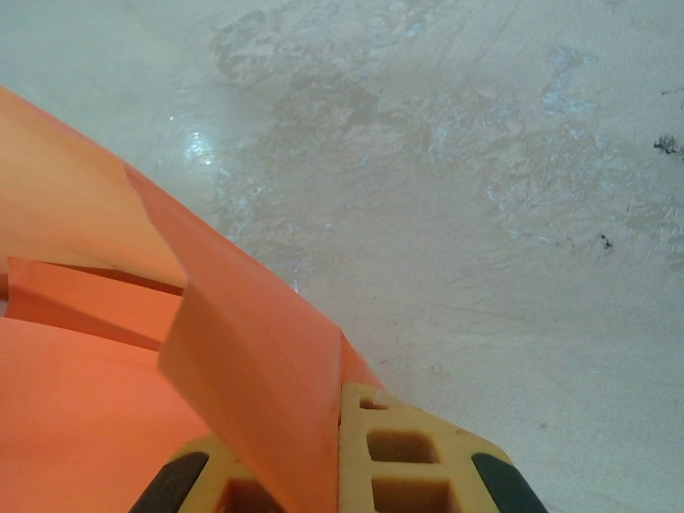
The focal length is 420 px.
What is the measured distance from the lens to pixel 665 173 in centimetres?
23.9

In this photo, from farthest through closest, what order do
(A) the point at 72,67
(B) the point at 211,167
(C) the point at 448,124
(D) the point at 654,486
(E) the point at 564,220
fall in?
1. (A) the point at 72,67
2. (B) the point at 211,167
3. (C) the point at 448,124
4. (E) the point at 564,220
5. (D) the point at 654,486

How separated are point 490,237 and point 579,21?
0.565 ft

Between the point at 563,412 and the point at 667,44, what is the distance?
0.240 meters

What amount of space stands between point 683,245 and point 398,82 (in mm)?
203

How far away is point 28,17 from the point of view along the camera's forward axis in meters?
0.455

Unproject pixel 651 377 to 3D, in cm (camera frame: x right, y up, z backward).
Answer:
(15.5, -6.2, -20.7)

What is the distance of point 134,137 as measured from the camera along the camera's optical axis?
35.2cm

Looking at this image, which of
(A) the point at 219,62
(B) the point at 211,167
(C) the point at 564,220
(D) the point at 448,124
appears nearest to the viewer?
(C) the point at 564,220

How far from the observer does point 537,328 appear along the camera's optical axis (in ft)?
0.746

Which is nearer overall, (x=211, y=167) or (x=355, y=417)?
(x=355, y=417)

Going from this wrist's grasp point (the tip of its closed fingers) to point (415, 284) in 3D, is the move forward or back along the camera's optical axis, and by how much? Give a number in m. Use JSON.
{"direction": "forward", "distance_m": 0.158}

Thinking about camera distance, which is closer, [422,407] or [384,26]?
[422,407]

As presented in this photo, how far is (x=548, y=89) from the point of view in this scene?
275mm

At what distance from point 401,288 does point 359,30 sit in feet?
0.705

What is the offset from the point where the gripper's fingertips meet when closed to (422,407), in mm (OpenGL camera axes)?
(44, -49, -133)

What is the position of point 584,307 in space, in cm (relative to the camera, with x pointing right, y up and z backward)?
(13.2, -2.9, -22.5)

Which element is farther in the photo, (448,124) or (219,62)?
(219,62)

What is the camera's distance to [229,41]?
14.38 inches

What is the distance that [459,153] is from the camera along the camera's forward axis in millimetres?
275

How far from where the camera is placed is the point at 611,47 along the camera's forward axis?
0.275 metres

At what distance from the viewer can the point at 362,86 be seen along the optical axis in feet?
1.027

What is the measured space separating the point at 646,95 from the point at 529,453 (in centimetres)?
22.5

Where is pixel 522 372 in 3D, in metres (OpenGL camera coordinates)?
(0.097, -0.063, -0.222)

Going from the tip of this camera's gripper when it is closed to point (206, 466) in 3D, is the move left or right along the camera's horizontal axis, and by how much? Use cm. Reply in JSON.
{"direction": "left", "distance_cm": 2.0}

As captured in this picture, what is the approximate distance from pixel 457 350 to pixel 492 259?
0.057 meters

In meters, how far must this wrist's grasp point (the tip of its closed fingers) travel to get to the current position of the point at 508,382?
0.159
